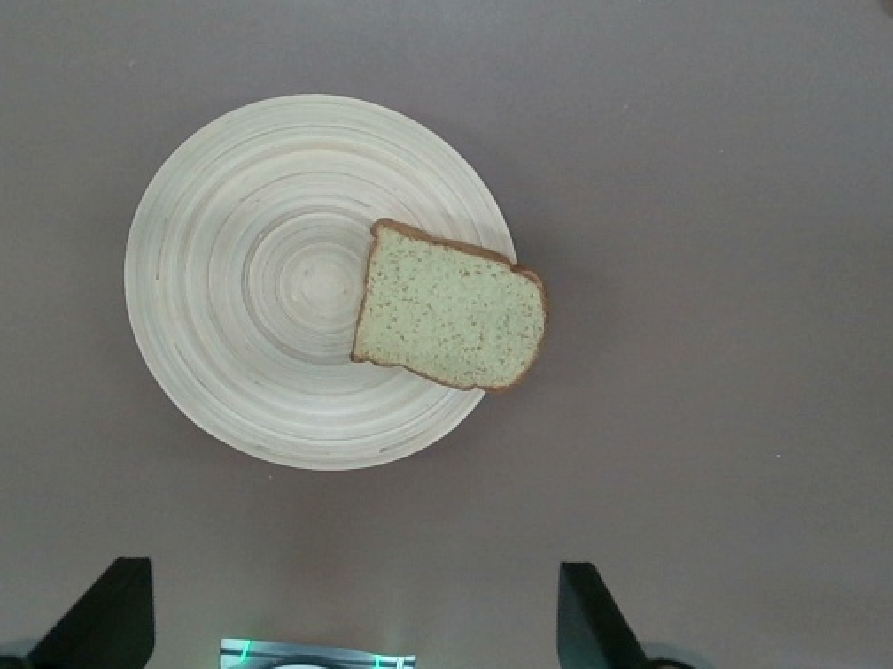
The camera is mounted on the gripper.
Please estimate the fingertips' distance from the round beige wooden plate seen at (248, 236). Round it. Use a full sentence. The round beige wooden plate seen at (248, 236) sits 41 cm from the gripper's fingertips.
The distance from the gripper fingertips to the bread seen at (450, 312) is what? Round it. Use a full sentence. From the fingertips, the distance to the bread seen at (450, 312) comes to 36 cm.
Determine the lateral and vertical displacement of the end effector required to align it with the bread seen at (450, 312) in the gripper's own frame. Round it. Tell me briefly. Shift 5 cm right and 3 cm up.
